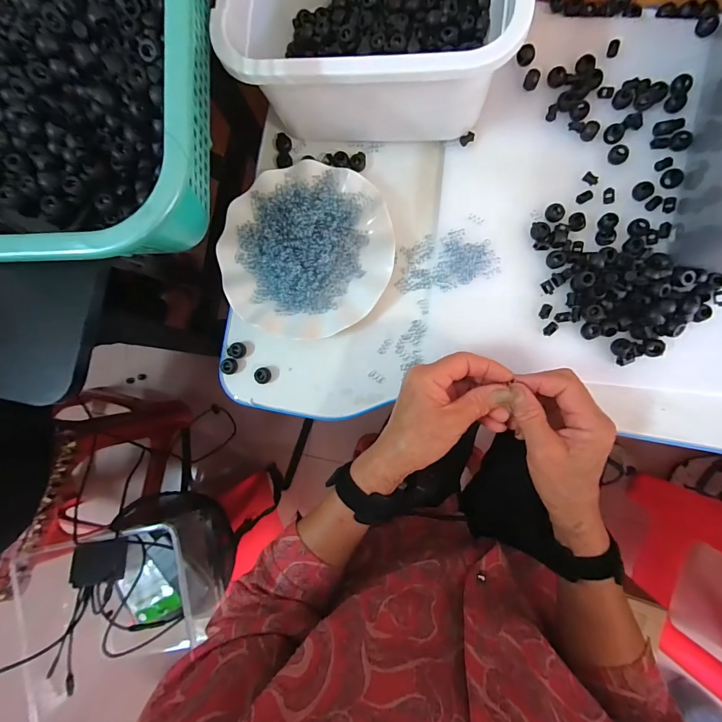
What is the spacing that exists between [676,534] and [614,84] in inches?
34.15

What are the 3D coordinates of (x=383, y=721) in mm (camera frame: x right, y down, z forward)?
(13, 218, 223)

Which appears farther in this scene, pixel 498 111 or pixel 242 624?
pixel 498 111

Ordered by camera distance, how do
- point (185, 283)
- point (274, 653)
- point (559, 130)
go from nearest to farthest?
point (274, 653) < point (559, 130) < point (185, 283)

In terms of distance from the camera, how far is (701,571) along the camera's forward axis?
937 millimetres

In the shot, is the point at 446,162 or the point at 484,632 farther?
the point at 446,162

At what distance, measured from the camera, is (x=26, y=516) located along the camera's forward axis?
67.8 centimetres

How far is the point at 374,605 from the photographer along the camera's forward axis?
31.9cm

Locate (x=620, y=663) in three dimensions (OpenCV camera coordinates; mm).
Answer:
(219, 256, 312)

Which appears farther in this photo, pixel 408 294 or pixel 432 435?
pixel 408 294

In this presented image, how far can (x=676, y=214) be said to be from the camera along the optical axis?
35.9cm

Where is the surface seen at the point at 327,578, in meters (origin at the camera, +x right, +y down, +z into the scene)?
(-0.031, 0.202, 0.346)

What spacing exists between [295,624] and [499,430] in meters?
0.25

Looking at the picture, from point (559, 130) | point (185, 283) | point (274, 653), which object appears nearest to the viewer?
point (274, 653)

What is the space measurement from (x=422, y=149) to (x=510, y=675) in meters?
0.48

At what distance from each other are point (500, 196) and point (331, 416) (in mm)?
291

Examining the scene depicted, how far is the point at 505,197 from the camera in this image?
383 mm

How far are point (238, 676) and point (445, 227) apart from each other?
16.56 inches

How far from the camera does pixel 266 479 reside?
1.06 m

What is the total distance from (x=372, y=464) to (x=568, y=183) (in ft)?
1.11

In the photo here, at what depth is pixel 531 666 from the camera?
280mm

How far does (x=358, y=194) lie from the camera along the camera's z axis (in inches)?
15.47

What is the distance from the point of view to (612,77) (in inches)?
14.72
